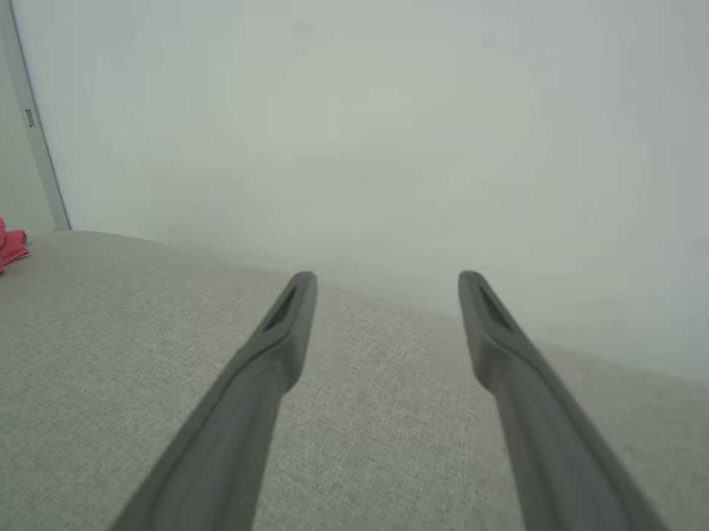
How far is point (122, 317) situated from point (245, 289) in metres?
0.108

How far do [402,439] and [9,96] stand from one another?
107.3 cm

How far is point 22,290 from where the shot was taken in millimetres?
368

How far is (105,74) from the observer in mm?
711

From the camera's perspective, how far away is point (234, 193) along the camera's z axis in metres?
0.663

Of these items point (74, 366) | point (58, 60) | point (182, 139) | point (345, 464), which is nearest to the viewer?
point (345, 464)

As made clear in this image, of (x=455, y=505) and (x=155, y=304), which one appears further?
(x=155, y=304)

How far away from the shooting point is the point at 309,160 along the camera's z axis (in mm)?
567

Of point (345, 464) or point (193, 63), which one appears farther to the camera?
point (193, 63)

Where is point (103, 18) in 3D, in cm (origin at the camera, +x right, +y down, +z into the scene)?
(-45.7, -45.0, 66.2)

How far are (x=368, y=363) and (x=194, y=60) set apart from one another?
59.7cm

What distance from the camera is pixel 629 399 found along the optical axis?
0.781ft

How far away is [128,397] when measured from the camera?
0.771 feet

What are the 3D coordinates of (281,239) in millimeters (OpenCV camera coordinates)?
(-127, -47, 650)

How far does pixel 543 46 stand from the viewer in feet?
1.235

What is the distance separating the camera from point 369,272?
0.589 metres

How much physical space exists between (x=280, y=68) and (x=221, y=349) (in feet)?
1.433

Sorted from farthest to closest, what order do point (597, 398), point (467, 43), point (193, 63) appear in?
1. point (193, 63)
2. point (467, 43)
3. point (597, 398)

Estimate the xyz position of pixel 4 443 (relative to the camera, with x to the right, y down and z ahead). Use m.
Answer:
(-0.193, 0.098, 0.203)

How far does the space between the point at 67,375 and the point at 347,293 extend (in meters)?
0.237

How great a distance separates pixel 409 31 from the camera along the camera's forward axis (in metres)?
0.437

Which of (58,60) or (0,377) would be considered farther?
(58,60)

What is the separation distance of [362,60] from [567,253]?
37.2 cm
